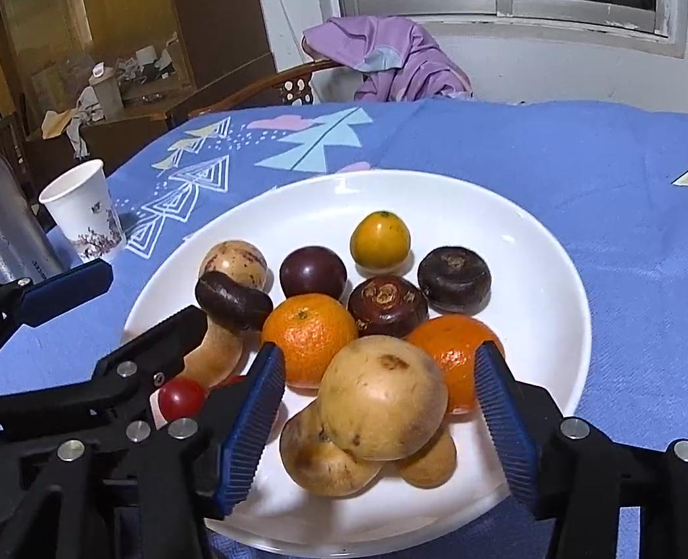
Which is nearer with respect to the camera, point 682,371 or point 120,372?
point 120,372

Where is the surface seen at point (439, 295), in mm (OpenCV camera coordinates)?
(51, 9, 213)

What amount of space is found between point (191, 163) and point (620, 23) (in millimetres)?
1295

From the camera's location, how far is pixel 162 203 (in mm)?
410

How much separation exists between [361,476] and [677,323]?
0.205 metres

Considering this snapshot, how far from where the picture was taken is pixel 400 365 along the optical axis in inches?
5.12

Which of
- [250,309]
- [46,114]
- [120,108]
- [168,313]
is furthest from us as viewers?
[46,114]

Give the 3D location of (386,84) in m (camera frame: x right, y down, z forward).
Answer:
(0.100, -0.486, 0.928)

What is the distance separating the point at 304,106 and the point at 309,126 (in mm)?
92

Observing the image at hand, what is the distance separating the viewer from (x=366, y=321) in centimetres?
20.7

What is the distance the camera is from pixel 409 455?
5.30 inches

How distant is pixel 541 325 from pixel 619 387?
57 millimetres

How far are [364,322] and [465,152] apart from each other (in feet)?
0.748

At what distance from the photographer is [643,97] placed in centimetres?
89.4

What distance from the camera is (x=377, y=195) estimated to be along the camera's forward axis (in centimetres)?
29.4

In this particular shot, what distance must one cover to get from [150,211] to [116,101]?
0.998m

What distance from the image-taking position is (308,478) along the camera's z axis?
14.4cm

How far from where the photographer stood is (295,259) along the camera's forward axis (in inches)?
9.04

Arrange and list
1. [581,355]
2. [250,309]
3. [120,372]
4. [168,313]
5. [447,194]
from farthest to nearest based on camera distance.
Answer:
[447,194], [168,313], [250,309], [581,355], [120,372]

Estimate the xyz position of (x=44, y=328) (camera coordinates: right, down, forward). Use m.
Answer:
(-0.274, 0.050, 0.293)

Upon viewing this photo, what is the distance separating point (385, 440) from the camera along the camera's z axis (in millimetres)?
126

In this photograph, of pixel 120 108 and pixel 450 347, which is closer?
pixel 450 347

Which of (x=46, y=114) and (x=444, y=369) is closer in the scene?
(x=444, y=369)
